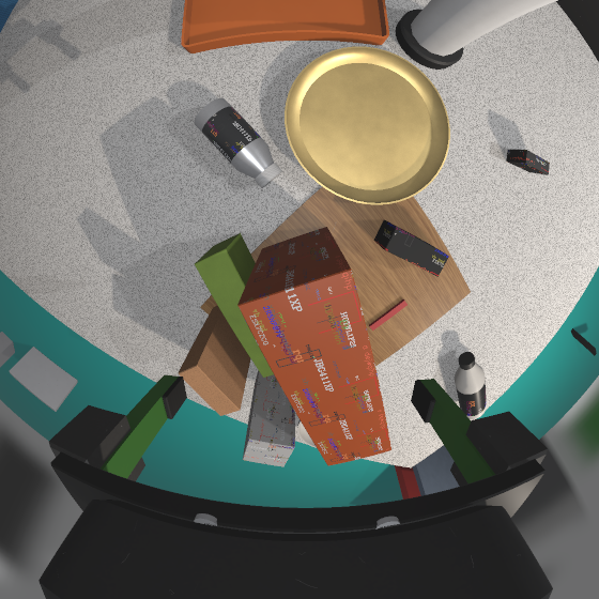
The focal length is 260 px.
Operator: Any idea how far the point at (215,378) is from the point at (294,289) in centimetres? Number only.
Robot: 13
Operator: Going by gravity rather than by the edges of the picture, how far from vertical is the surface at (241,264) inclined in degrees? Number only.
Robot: 0
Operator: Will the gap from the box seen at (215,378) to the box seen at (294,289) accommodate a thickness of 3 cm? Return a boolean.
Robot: True
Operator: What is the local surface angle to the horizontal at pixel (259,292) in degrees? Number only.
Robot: 89
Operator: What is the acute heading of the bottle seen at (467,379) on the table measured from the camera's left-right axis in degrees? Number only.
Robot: 59
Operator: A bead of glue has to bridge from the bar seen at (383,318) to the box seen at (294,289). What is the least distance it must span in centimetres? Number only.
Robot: 2
